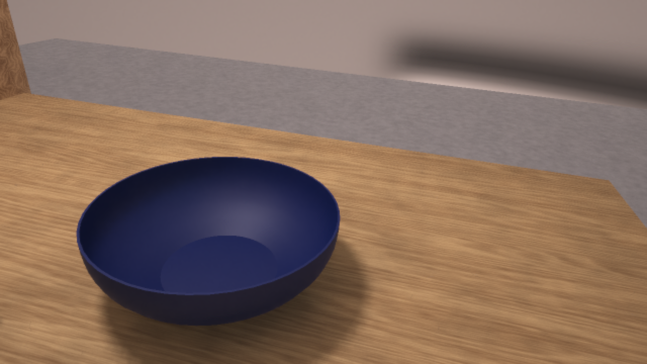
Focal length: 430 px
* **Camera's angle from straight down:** 62 deg
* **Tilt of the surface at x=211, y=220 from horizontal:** 28 deg
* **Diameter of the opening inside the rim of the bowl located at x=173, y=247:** 0.18 m
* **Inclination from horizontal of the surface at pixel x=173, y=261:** 1 deg
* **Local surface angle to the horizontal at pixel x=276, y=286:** 89 deg
